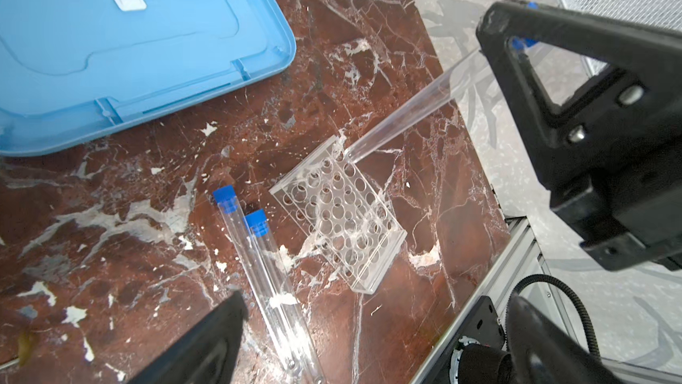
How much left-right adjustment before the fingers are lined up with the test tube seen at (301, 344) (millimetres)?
left 63 millimetres
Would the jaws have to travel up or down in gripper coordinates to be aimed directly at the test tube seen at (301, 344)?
down
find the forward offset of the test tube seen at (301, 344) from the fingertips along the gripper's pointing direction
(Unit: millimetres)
87 millimetres
